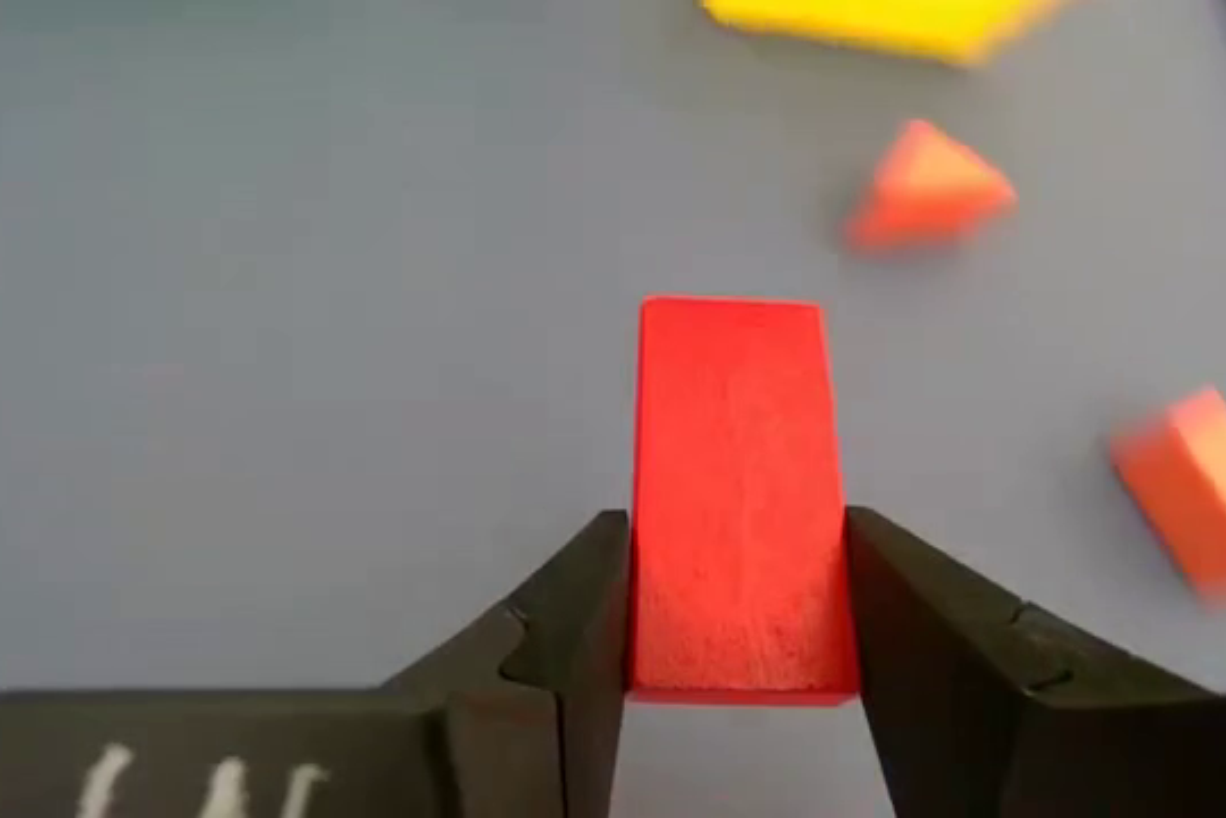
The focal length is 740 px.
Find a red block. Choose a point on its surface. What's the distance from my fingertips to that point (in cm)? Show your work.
Where the fingertips would meet: at (728, 540), depth ≈ 10.9 cm
Red block: at (736, 501), depth ≈ 10.0 cm
Ahead = object depth − fingertip depth = 10.0 − 10.9 = -0.9 cm
Right of the fingertips ≈ 0.0 cm
Down from the fingertips ≈ -0.7 cm
Distance = √(ahead² + right² + down²) = √((-0.9)² + 0.0² + (-0.7)²) = 1.1 cm
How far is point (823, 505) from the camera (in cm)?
10.0
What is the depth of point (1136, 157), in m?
0.329
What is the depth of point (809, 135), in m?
0.281
